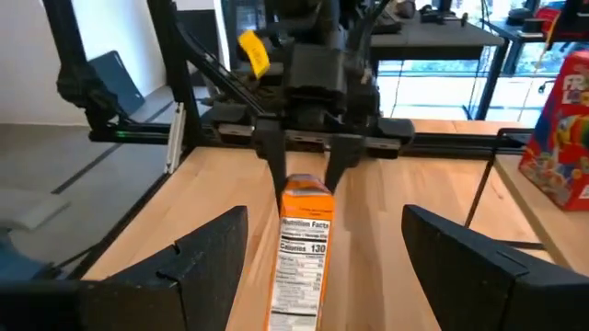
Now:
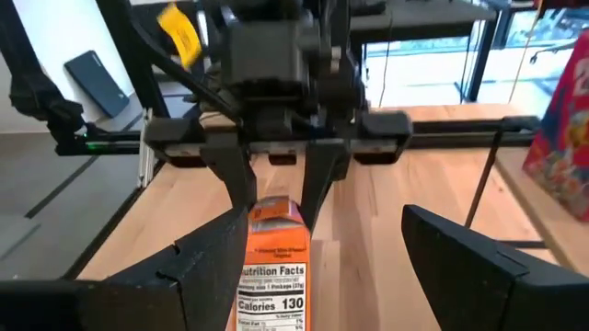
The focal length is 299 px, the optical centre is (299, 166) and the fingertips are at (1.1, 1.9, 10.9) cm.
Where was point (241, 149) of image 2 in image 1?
[281, 134]
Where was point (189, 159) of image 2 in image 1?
[237, 136]
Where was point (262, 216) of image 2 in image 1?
[300, 185]
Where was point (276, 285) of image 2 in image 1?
[308, 234]
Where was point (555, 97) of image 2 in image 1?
[546, 106]
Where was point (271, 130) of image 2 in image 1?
[307, 121]
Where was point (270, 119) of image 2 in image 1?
[308, 114]
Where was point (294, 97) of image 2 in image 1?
[330, 99]
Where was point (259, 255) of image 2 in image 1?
[298, 211]
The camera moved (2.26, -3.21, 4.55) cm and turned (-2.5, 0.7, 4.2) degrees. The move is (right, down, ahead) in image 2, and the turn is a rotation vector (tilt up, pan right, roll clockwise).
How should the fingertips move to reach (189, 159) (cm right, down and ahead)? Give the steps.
Same point in image 1: (237, 136)
Lens distortion: small
Without the rotation = (237, 136) rotated by (2.5, -0.7, -4.2) degrees = (230, 127)
Shift in x = 230 - 189 = 41 px
Pixels from centre = 230 - 299 = -69 px
Depth = (focal length * move right - pixels from centre * move ahead) / shift = (299 * 2.26 - (-69) * 4.55) / 41 = (675.74 - (-313.95)) / 41 = 989.69 / 41 = 24.1 cm
Right of the camera = (x - centre x) * depth / focal length = (189 - 299) * 24.1 / 299 = -8.9 cm
Down from the camera = (y - centre y) * depth / focal length = (159 - 166) * 24.1 / 299 = -0.6 cm
Offset = (right, down, depth) - fingertips = (-8.9, -0.6, 24.1) - (1.1, 1.9, 10.9) = (-10.0, -2.5, 13.2) cm
Between the fingers? no
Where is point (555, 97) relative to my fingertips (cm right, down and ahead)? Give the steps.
Same point in image 1: (546, 106)
Lens distortion: small
Without the rotation = (546, 106) rotated by (2.5, -0.7, -4.2) degrees = (537, 75)
Shift in y = 75 - 97 = -22 px
Pixels from centre = 75 - 166 = -91 px
Depth = (focal length * move down - pixels from centre * move ahead) / shift = (299 * (-3.21) - (-91) * 4.55) / (-22) = (-959.79 - (-414.05)) / (-22) = -545.74 / (-22) = 24.8 cm
Right of the camera ≈ 21.5 cm
Down from the camera ≈ -5.7 cm
Offset = (right, down, depth) - fingertips = (21.5, -5.7, 24.8) - (1.1, 1.9, 10.9) = (20.4, -7.6, 13.9) cm
Between the fingers? no
